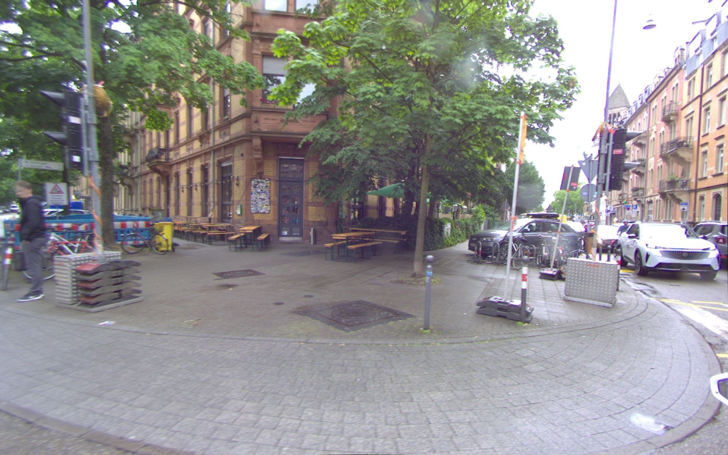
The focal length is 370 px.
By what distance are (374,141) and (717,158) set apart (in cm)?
3254

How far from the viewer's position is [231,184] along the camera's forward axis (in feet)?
54.9

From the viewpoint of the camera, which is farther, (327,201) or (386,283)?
(327,201)

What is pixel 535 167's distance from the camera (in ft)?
229

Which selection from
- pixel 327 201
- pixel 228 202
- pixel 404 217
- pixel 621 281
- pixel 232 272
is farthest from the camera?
pixel 228 202

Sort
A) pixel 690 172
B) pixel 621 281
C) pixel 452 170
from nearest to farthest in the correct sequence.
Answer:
pixel 621 281 → pixel 452 170 → pixel 690 172

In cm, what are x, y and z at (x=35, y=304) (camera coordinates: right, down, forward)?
(-553, 119, 623)

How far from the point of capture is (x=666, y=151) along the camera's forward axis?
113 feet

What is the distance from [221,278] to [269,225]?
26.4 ft

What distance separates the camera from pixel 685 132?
33157mm

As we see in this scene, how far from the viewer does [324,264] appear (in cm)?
1035

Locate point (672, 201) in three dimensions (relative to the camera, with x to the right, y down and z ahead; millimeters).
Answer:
(28947, -2637, 35345)

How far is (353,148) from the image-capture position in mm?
11181

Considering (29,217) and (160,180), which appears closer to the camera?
(29,217)

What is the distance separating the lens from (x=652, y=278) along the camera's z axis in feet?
35.9

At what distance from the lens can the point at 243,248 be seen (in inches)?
547

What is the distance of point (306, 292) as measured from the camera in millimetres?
6878

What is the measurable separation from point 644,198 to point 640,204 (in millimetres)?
889

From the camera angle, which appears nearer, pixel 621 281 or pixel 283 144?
pixel 621 281

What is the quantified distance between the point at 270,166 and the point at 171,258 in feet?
20.3

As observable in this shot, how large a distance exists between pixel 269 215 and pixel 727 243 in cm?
1694

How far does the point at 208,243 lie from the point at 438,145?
11372mm

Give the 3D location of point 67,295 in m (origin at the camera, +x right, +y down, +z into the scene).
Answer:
(-4.58, 0.96, 5.72)
